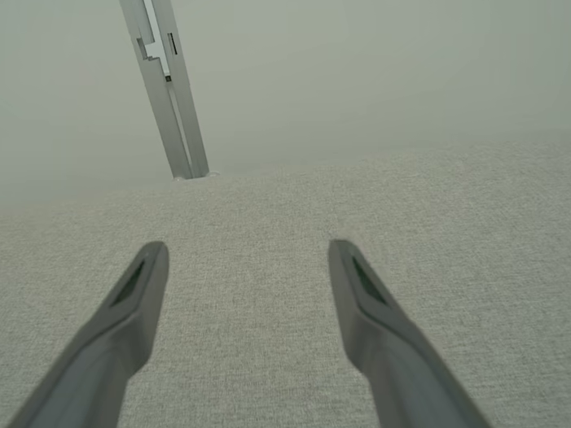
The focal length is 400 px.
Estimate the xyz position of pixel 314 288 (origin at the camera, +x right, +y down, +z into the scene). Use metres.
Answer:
(0.019, 0.051, 0.276)

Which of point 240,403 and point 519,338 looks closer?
point 240,403

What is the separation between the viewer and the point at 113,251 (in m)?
0.34

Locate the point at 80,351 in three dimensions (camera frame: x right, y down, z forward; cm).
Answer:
(-3.8, 2.6, 7.0)

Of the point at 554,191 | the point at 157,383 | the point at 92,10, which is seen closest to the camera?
the point at 157,383

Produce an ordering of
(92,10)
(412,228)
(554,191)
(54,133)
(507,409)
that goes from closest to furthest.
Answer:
(507,409) < (412,228) < (554,191) < (92,10) < (54,133)

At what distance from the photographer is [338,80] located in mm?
713

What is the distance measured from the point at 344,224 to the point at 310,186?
85mm

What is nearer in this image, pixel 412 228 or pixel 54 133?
pixel 412 228

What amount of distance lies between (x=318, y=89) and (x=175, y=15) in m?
0.27

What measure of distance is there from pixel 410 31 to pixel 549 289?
54.0 centimetres

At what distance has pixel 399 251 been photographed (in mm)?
304

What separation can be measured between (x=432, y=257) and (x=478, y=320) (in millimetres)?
60

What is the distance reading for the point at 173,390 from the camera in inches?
8.60

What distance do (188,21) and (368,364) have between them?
68.7 centimetres

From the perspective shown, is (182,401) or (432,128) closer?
(182,401)

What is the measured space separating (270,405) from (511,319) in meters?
0.15

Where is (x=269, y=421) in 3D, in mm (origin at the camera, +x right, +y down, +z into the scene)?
(-8, 106, 202)

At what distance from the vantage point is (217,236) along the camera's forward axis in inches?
13.42

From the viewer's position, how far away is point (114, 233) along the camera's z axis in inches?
14.32

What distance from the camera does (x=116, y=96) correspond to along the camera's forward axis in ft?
2.31

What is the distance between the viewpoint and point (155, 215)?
38.9cm

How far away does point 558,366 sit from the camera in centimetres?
21.9
